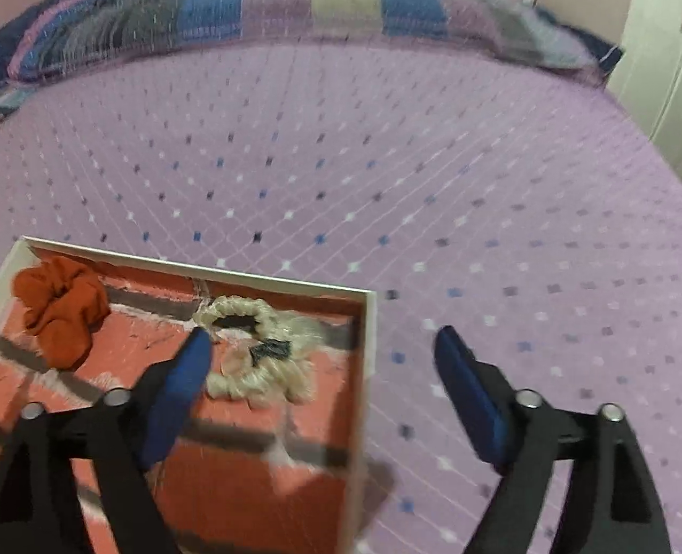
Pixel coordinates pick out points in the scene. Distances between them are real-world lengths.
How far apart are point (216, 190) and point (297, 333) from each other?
0.570ft

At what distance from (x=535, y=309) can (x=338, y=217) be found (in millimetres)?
193

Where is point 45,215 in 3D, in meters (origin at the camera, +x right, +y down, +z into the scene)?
(-0.347, -0.063, 0.268)

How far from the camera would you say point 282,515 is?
0.155m

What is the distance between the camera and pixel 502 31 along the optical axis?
2.038 ft

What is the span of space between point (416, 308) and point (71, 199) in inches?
15.24

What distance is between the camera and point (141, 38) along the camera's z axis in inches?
21.01

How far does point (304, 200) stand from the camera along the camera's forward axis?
0.295 meters

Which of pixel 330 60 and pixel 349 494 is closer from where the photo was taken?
pixel 349 494

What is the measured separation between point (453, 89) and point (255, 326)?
515 millimetres

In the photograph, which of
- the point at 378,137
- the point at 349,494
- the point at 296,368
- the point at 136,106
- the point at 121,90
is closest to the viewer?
the point at 349,494

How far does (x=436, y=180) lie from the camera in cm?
33.0

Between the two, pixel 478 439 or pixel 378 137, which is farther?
pixel 378 137

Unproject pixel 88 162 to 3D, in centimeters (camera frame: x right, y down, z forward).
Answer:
(-33.2, -14.4, 32.2)

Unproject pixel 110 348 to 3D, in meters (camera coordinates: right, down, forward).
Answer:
(-0.169, 0.058, 0.198)

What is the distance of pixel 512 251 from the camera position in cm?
28.2

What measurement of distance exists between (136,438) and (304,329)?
0.505ft

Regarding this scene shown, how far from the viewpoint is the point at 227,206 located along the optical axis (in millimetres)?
284

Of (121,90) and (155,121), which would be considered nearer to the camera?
(155,121)

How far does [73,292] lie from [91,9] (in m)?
1.208

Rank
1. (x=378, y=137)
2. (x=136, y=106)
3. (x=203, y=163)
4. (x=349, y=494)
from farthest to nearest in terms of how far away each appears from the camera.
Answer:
1. (x=136, y=106)
2. (x=378, y=137)
3. (x=203, y=163)
4. (x=349, y=494)

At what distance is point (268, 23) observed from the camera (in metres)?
0.565

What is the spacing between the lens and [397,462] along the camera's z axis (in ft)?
0.593
